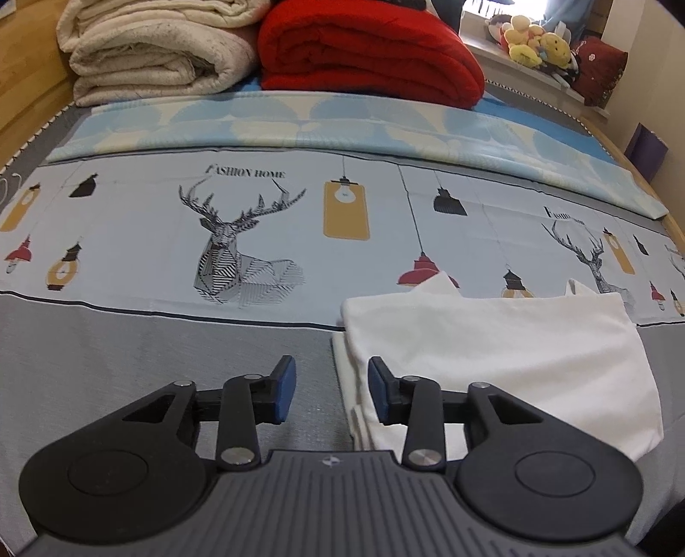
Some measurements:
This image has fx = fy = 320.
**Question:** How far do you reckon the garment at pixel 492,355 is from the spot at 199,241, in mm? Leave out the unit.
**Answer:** 367

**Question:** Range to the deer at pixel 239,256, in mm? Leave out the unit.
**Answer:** 358

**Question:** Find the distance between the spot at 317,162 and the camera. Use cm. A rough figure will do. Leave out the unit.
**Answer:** 48

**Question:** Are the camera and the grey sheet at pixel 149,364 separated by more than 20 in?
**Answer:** no

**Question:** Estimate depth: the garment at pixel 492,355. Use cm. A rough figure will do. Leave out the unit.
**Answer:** 31

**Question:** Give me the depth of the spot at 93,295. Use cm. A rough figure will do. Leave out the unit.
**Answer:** 30

